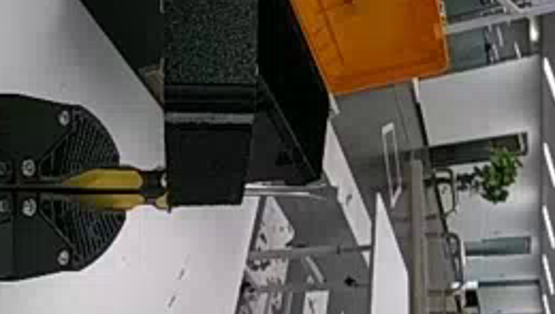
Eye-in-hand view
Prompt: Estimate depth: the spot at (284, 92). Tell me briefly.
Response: The range from the camera to the spot at (284, 92) is 0.721 metres.

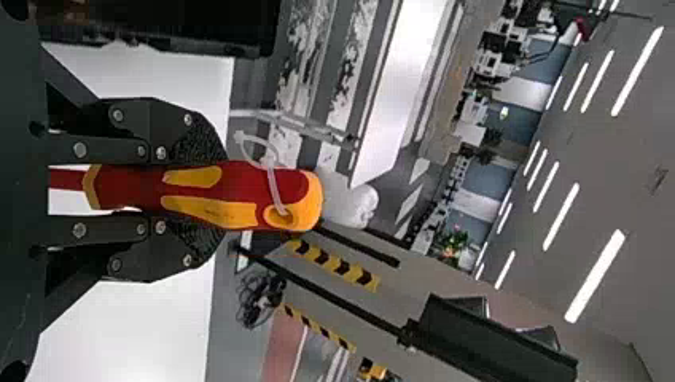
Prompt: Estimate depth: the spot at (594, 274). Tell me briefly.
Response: The range from the camera to the spot at (594, 274) is 3.675 metres.

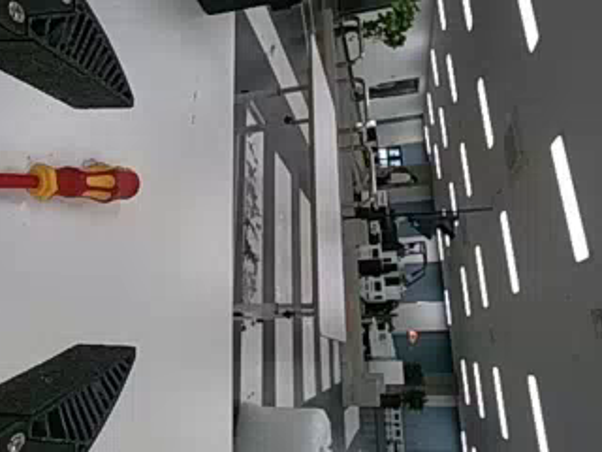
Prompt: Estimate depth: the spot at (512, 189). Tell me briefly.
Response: The range from the camera to the spot at (512, 189) is 6.042 metres.

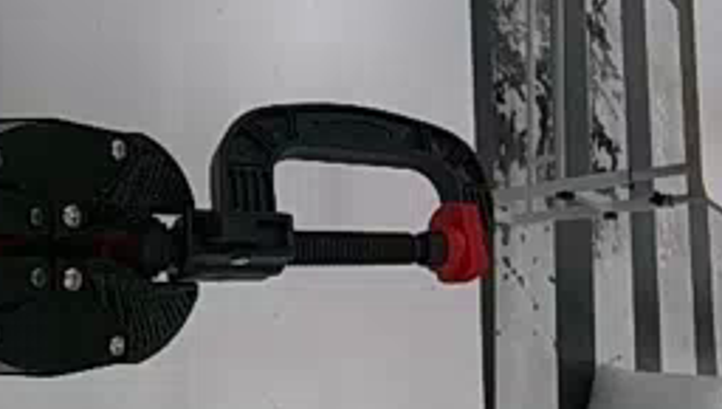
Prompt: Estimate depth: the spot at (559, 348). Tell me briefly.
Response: The range from the camera to the spot at (559, 348) is 2.140 metres.

